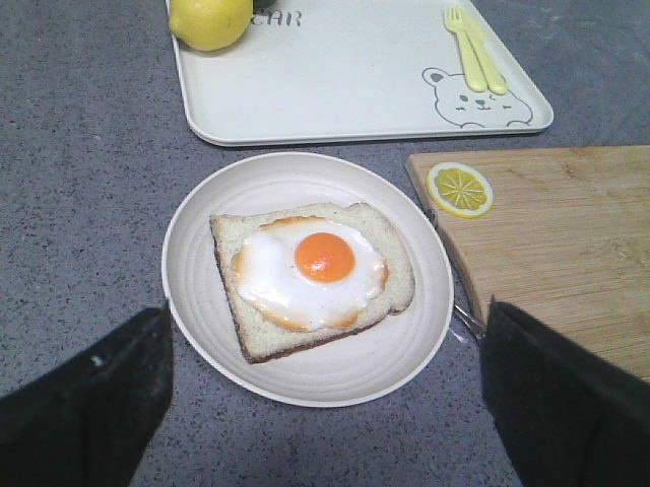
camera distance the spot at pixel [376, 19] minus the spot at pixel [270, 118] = 14 centimeters
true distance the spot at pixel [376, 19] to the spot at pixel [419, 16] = 6 centimeters
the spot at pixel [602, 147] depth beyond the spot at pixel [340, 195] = 10 centimeters
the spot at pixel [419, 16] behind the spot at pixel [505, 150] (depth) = 14 centimeters
